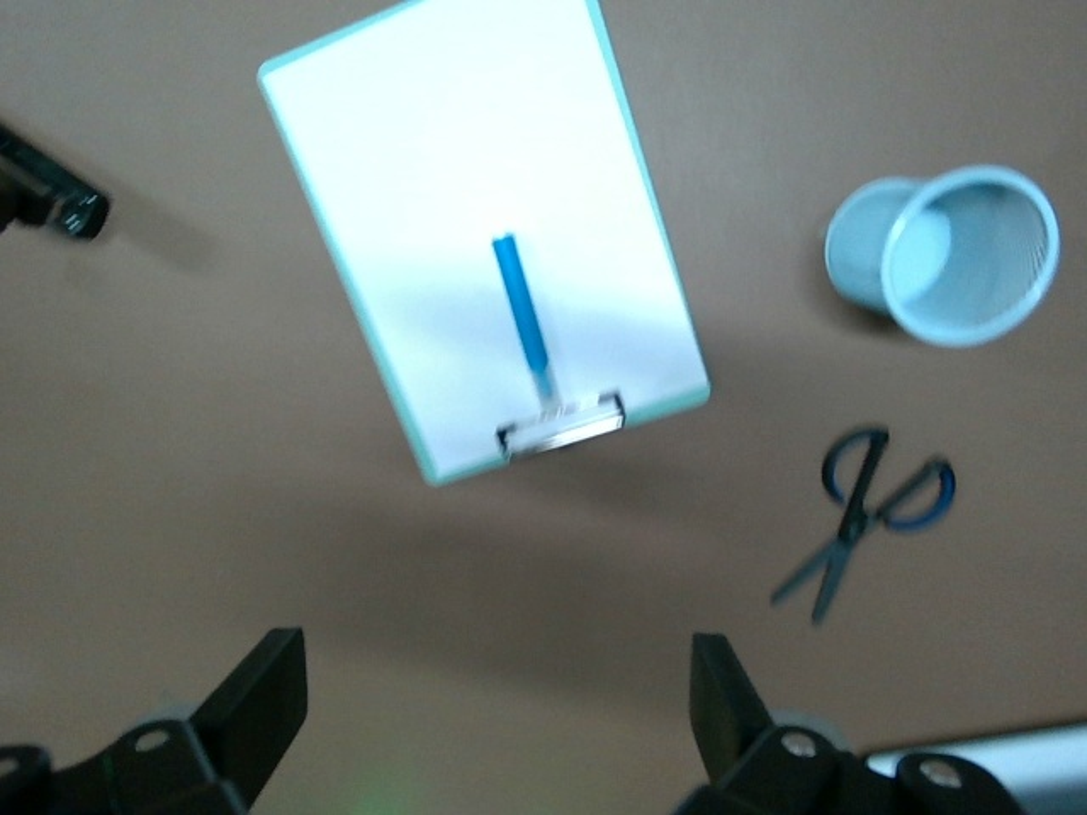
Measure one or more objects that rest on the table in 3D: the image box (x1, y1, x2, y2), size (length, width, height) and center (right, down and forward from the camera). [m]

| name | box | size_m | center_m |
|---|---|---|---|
| blue mesh cup | [825, 166, 1060, 346] | [0.091, 0.091, 0.100] | [0.226, -0.091, 0.388] |

